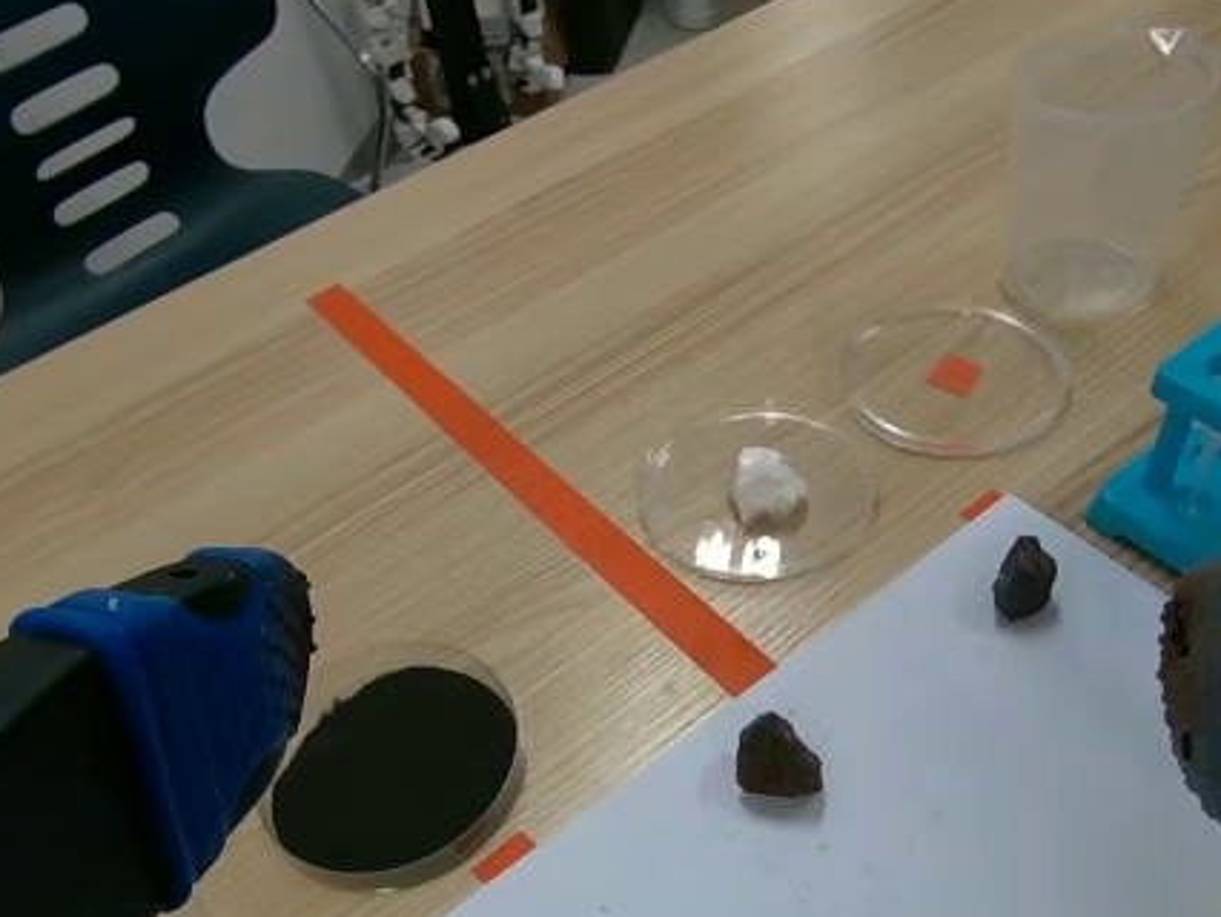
Not the length, the width: how wide is the dark rock at (778, 766)?
1. 1 centimeter
2. 2 centimeters
2

The dark rock at (778, 766) — depth?
1. 34 centimeters
2. 24 centimeters
3. 49 centimeters
1

